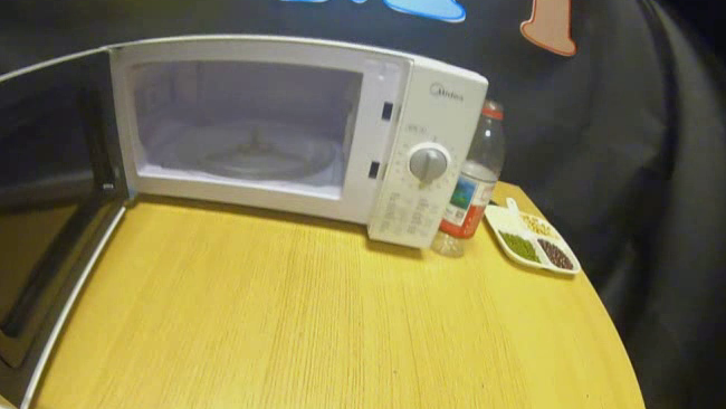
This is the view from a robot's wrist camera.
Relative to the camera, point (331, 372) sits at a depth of 26.7 cm.
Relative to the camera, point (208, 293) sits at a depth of 31.4 cm.
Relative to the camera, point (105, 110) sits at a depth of 32.1 cm.
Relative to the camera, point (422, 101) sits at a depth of 34.6 cm.
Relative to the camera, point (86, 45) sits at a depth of 58.3 cm.
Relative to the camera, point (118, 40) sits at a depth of 59.9 cm.
